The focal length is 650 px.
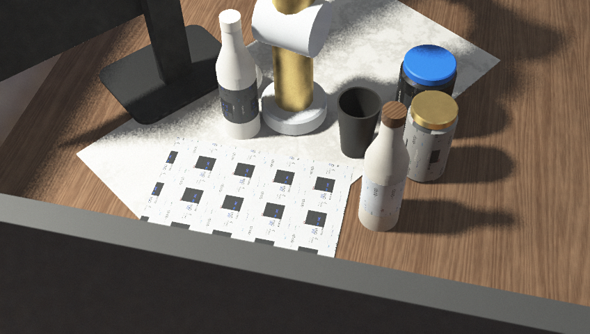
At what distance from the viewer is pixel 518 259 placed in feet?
3.02

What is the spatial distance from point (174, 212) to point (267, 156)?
0.573 ft

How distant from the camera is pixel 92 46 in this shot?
1.21 meters

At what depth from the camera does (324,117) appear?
1.08 metres

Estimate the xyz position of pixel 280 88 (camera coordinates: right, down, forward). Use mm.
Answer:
(-24, -124, 1023)

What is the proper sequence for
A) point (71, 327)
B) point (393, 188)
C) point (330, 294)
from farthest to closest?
1. point (393, 188)
2. point (71, 327)
3. point (330, 294)

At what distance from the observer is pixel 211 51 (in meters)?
1.18

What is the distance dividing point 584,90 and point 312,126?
0.49 m

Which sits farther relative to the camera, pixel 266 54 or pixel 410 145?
pixel 266 54

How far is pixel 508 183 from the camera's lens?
3.297 feet

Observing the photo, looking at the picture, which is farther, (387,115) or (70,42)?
(70,42)

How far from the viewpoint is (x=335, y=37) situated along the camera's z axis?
121.6cm

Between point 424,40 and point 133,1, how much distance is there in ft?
1.75

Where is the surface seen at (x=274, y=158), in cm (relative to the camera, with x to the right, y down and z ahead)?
(-3.3, -1.3, 103.8)

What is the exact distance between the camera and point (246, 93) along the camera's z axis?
98.5 centimetres

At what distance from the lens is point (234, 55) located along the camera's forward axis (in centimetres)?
93.5

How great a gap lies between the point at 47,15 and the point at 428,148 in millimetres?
580

